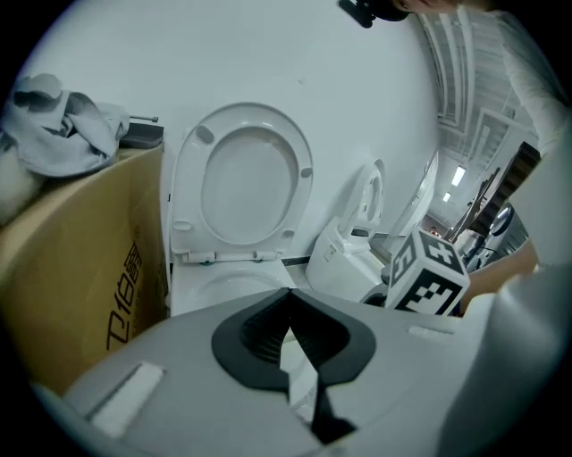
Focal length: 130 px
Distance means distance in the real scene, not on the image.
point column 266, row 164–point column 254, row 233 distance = 19 cm.
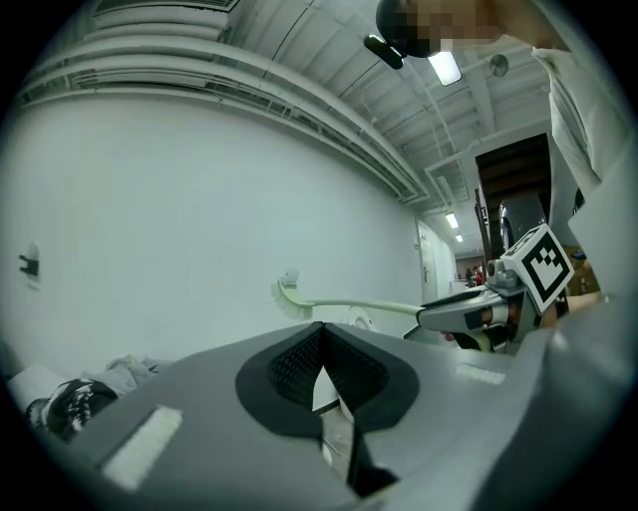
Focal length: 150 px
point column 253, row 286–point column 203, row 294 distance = 28 cm.
